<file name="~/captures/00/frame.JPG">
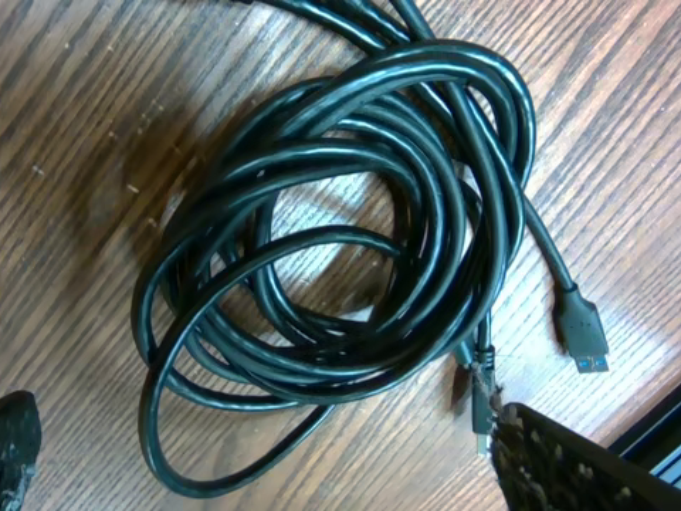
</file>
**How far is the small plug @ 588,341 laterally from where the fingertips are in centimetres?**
right 12.9 cm

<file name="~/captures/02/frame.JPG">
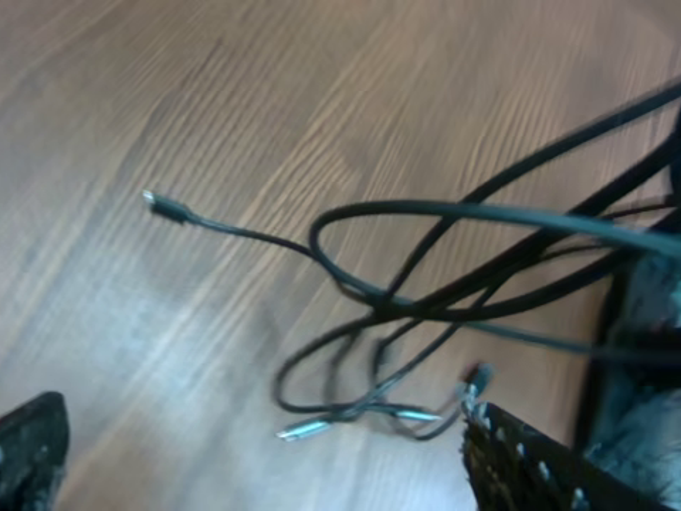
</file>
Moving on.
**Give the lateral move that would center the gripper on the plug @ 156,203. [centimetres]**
left 9.8 cm

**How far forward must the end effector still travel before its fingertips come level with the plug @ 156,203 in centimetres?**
approximately 29.1 cm

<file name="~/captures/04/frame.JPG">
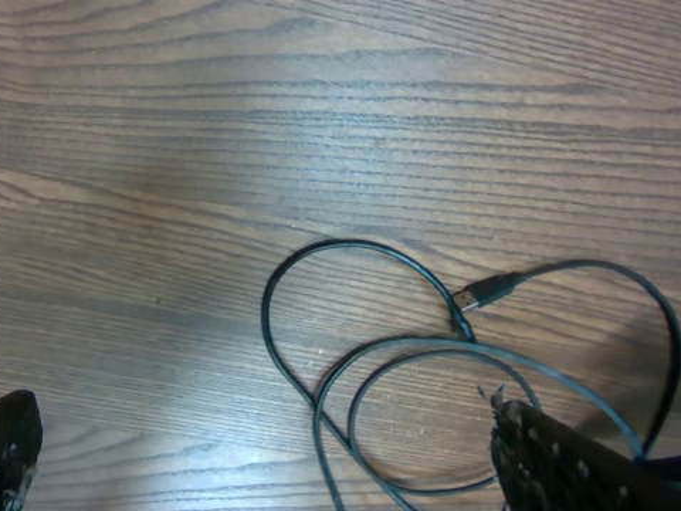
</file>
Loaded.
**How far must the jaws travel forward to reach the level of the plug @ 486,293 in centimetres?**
approximately 19.3 cm

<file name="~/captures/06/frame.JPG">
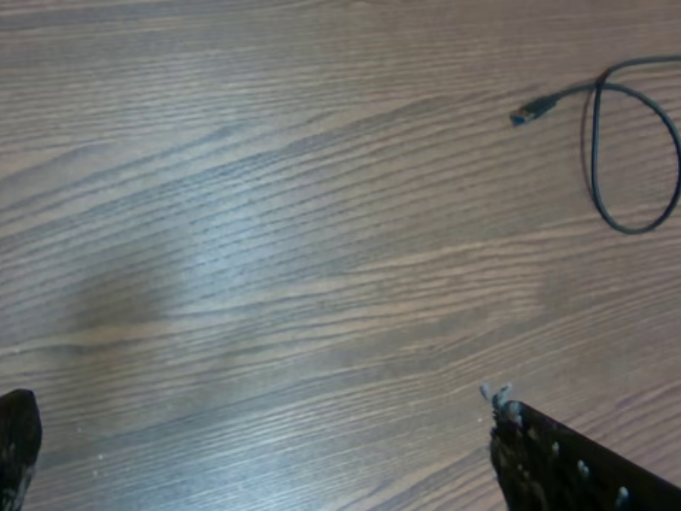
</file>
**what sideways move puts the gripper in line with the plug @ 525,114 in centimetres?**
right 21.0 cm

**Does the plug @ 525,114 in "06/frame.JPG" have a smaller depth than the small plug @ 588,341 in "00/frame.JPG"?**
no

